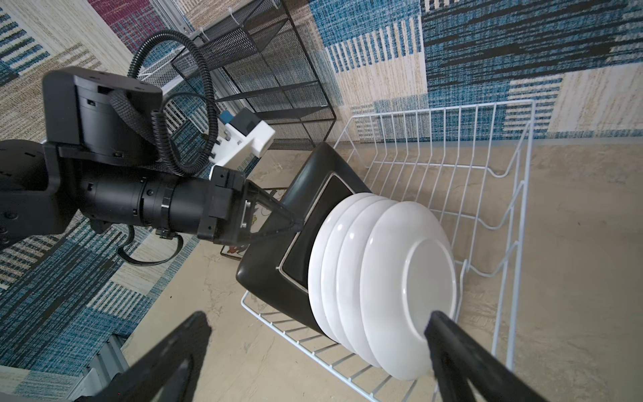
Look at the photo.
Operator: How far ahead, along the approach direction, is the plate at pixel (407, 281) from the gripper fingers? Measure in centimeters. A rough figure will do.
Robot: About 12 cm, forward only.
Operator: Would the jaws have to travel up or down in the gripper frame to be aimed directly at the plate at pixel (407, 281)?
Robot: Move the gripper down.
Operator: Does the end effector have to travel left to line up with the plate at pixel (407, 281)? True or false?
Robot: False
